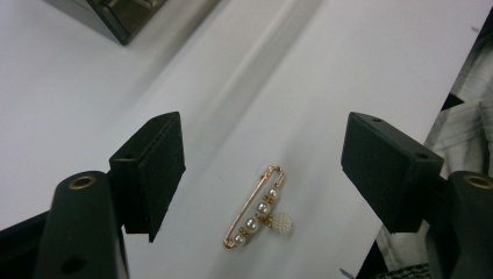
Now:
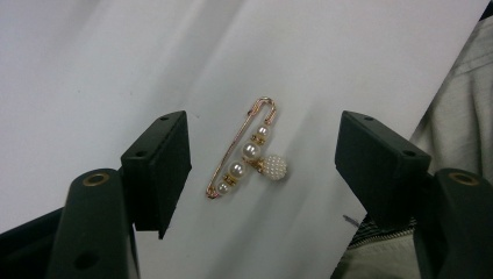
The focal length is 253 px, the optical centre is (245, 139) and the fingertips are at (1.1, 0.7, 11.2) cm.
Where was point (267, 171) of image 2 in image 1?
[276, 226]
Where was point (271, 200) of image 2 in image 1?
[278, 252]
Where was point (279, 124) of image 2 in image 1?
[286, 188]
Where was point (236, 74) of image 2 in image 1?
[252, 146]
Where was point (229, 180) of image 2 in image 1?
[244, 232]
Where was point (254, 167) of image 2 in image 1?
[264, 223]
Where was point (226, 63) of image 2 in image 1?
[244, 136]
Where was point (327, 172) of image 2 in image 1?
[327, 229]
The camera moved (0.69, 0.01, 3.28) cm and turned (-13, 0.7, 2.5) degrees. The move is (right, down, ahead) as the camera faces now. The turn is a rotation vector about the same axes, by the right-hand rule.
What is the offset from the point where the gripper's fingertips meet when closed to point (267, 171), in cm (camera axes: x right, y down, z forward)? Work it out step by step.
Same point in image 1: (276, 226)
Lens distortion: small
With the camera's turn undone = (276, 226) rotated by (13, -0.7, -2.5) degrees = (274, 164)
Shift in x = 274 − 267 = 7 px, too small to triangulate
Depth ≈ 12.4 cm
Right of the camera = (x − centre x) × depth ÷ focal length = (267 − 245) × 12.4 ÷ 253 = 1.1 cm
Down from the camera = (y − centre y) × depth ÷ focal length = (171 − 139) × 12.4 ÷ 253 = 1.6 cm
From the fingertips = (right, down, depth) − fingertips = (1.1, 1.6, 12.4) − (1.1, 0.7, 11.2) = (0.0, 0.9, 1.2) cm
Between the fingers? maybe
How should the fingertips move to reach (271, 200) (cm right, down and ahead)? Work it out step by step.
Same point in image 1: (278, 252)
Lens distortion: small
With the camera's turn undone = (278, 252) rotated by (13, -0.7, -2.5) degrees = (276, 187)
Shift in y = 187 − 200 = -13 px
Pixels from centre = 187 − 139 = 48 px
Depth = (focal length × move down − pixels from centre × move ahead) ÷ shift = (253 × 0.01 − 48 × 3.28) ÷ (-13) = (2.53 − 157.44) ÷ (-13) = -154.91 ÷ (-13) = 11.9 cm
Right of the camera = (x − centre x) × depth ÷ focal length = (271 − 245) × 11.9 ÷ 253 = 1.2 cm
Down from the camera = (y − centre y) × depth ÷ focal length = (200 − 139) × 11.9 ÷ 253 = 2.9 cm
From the fingertips = (right, down, depth) − fingertips = (1.2, 2.9, 11.9) − (1.1, 0.7, 11.2) = (0.1, 2.2, 0.7) cm
Between the fingers? no
